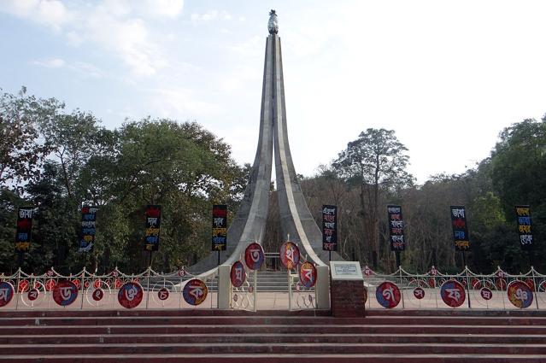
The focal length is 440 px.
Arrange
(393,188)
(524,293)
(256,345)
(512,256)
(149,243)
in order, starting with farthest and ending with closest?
(393,188) → (512,256) → (149,243) → (524,293) → (256,345)

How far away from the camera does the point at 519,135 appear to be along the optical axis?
22.6 metres

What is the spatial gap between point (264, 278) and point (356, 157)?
45.0ft

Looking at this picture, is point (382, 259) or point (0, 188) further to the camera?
point (382, 259)

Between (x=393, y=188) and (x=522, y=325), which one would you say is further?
(x=393, y=188)

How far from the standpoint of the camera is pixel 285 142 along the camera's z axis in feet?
75.3

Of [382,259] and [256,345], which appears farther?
[382,259]

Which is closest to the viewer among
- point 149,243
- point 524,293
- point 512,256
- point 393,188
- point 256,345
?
point 256,345

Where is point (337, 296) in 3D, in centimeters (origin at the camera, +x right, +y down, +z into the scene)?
(125, 222, 840)

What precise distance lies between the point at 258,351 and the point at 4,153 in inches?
660

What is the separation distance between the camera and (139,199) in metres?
23.0

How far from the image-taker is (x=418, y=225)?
3155cm

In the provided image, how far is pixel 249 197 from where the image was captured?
21.7 metres

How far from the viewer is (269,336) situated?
753cm

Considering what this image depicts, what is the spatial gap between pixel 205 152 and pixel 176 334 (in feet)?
57.3

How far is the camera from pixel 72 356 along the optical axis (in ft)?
22.9

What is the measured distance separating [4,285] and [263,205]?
13223 millimetres

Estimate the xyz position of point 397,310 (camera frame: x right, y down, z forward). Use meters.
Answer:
(2.47, 2.55, 8.62)

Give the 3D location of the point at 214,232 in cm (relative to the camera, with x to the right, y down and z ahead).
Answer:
(-183, 162, 1374)

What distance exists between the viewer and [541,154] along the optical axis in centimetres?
2197

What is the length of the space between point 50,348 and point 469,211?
29256 mm

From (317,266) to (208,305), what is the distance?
2.76 meters

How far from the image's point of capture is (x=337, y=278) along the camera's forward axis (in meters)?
8.45
